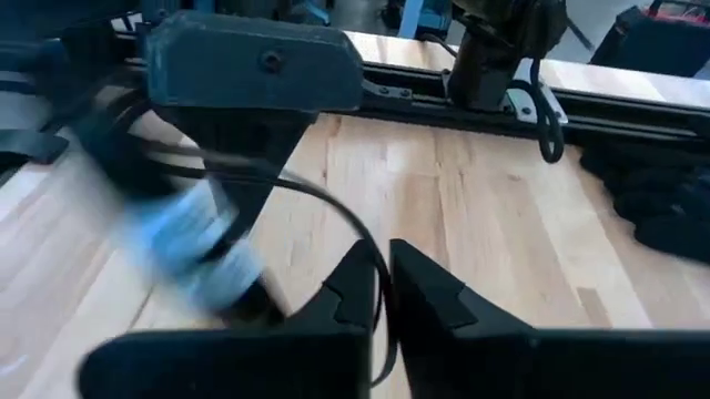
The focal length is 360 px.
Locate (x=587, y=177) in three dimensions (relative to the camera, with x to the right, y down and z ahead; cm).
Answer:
(20.6, -2.1, 31.6)

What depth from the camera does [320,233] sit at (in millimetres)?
246

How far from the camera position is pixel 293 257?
23.1 cm

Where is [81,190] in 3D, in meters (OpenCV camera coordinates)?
(-0.190, -0.008, 0.247)

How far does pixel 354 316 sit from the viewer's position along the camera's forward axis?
0.206 feet

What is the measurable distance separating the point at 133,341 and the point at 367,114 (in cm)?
31.6

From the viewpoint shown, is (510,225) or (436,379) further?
(510,225)

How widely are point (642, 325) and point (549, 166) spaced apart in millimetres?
145

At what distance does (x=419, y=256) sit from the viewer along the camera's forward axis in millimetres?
92

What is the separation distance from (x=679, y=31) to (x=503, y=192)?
187.6 centimetres

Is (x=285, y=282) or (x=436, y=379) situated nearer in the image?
(x=436, y=379)

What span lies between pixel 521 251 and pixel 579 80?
0.959ft

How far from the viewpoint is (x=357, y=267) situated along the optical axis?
84 millimetres

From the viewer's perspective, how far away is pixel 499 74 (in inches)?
12.17

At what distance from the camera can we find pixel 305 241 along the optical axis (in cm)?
24.1

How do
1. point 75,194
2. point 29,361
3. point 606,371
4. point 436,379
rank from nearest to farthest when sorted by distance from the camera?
point 606,371
point 436,379
point 29,361
point 75,194

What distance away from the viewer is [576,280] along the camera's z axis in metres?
0.24

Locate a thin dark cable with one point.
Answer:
[337, 205]
